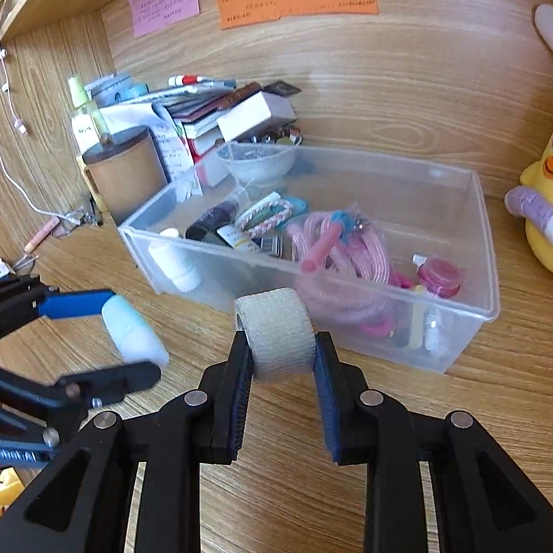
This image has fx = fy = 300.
The span of the white bandage roll along its longest direction is 4 cm.
The segment joining the white box at <265, 111> and the white bandage roll at <275, 323> has a length of 27 cm.
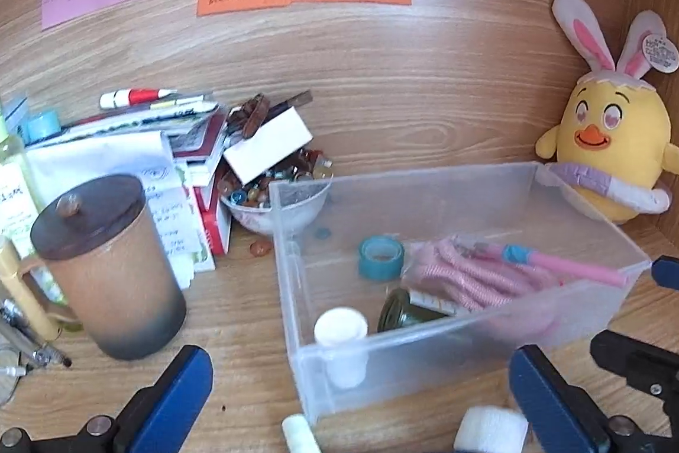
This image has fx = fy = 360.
The segment joining the small bowl at <300, 214> and the tape roll at <379, 254> has a length of 7 cm.
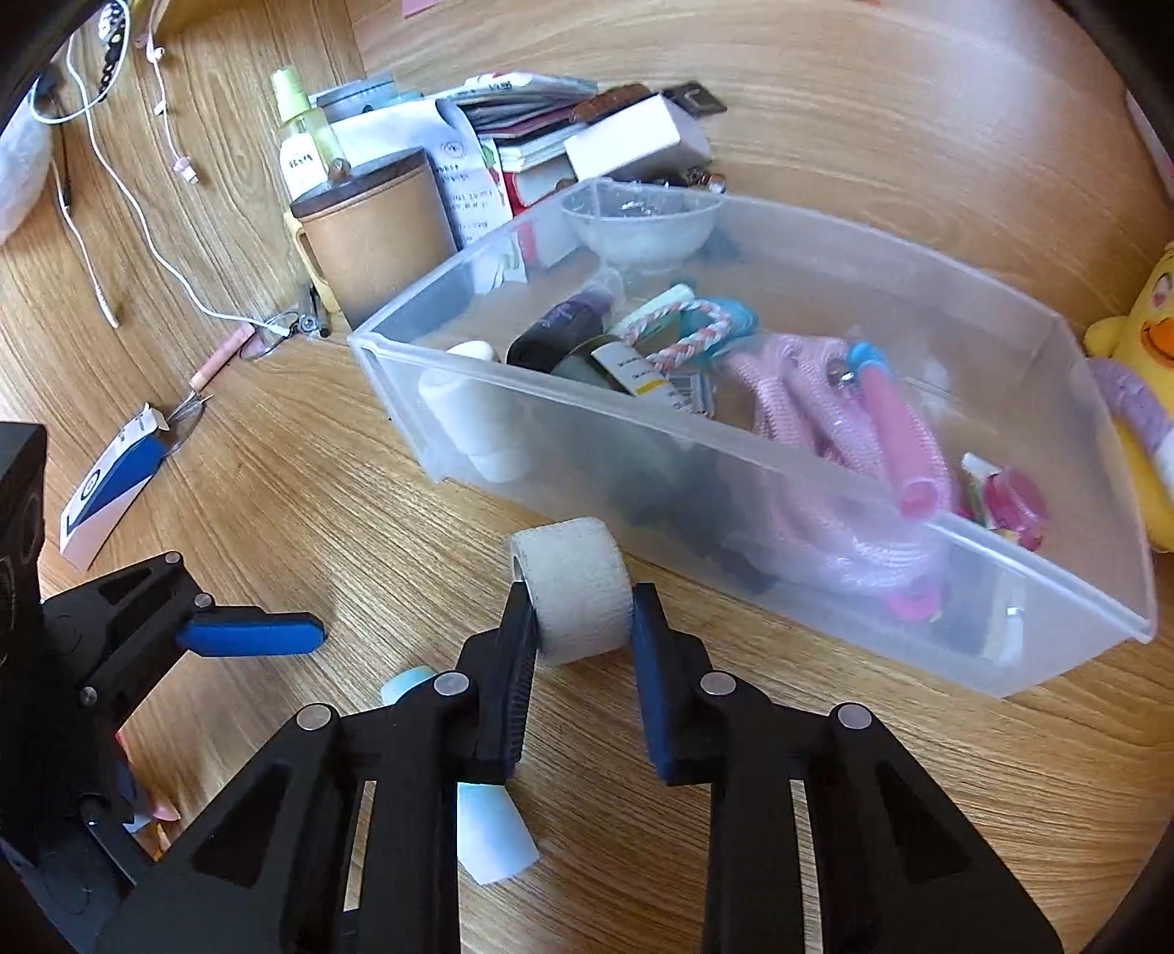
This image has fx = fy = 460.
The segment joining the white bandage roll at <572, 568> and the white box at <650, 137> has a length of 24 cm.
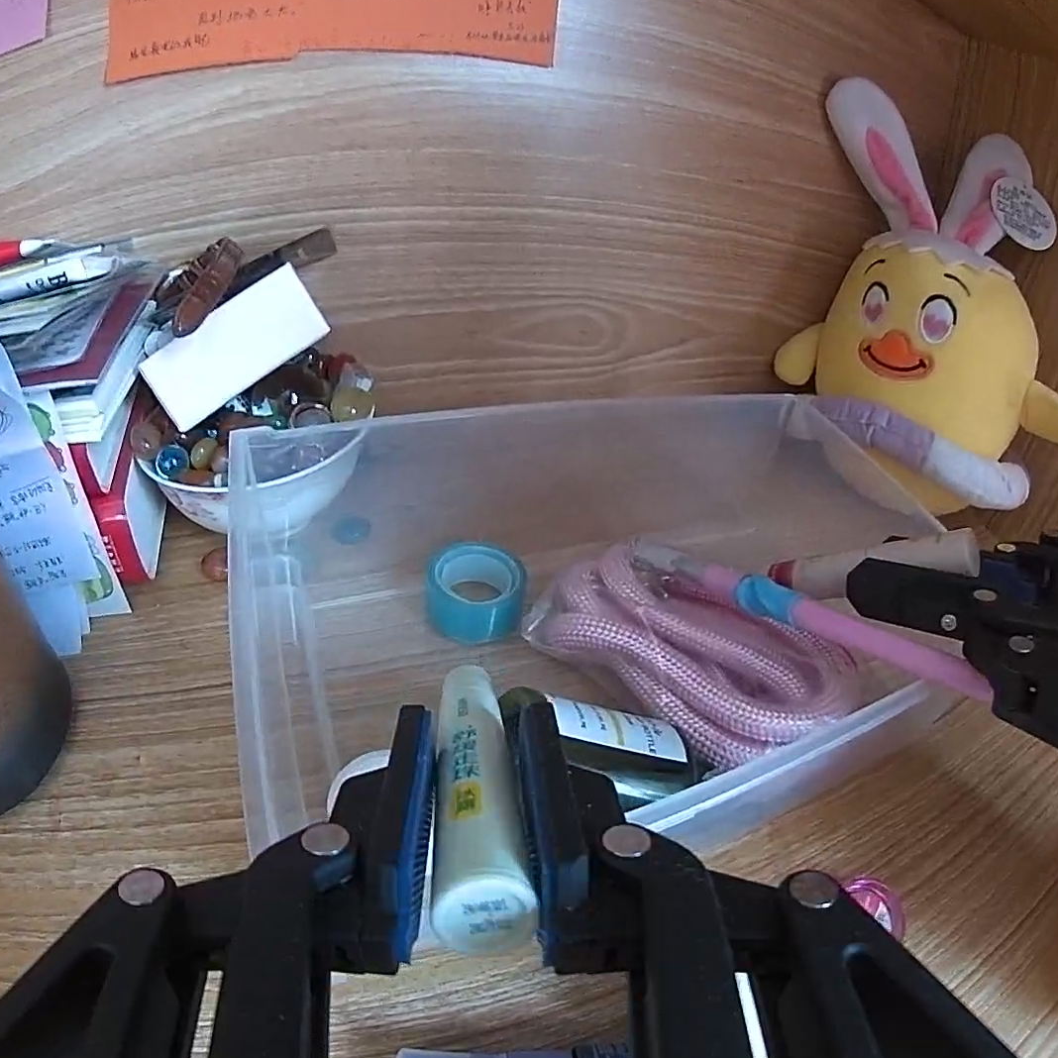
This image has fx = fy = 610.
The segment joining the teal tape roll at <459, 616> and the yellow chick plush at <920, 362> has a length of 28 cm.
